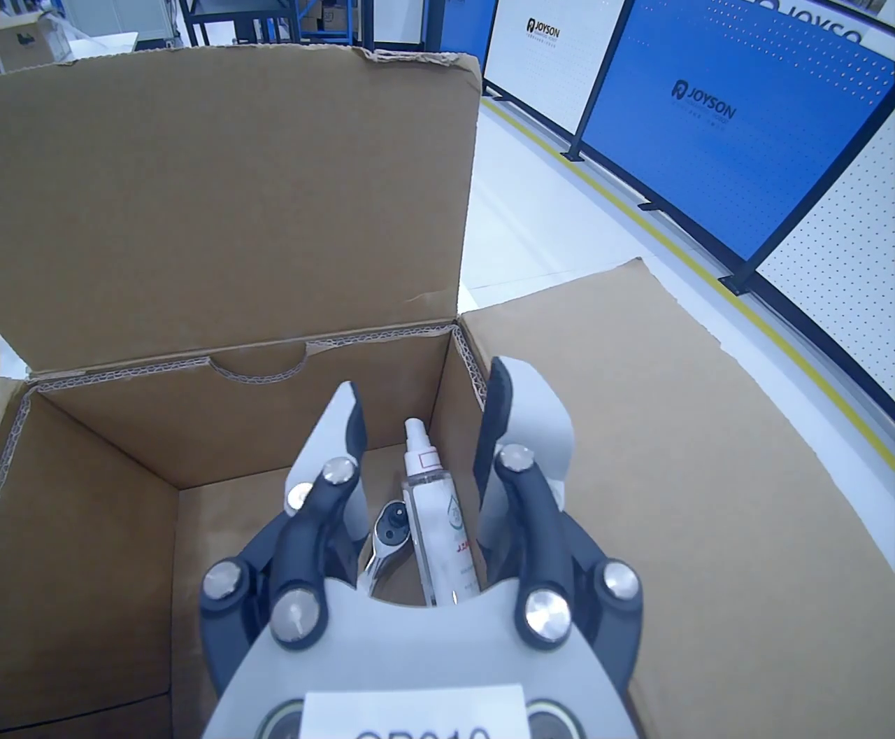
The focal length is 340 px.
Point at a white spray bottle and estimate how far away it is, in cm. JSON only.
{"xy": [439, 537], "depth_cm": 22.0}
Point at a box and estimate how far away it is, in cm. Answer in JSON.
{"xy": [187, 353], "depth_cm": 17.2}
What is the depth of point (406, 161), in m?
0.135
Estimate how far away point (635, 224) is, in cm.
184.4
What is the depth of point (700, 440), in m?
0.154
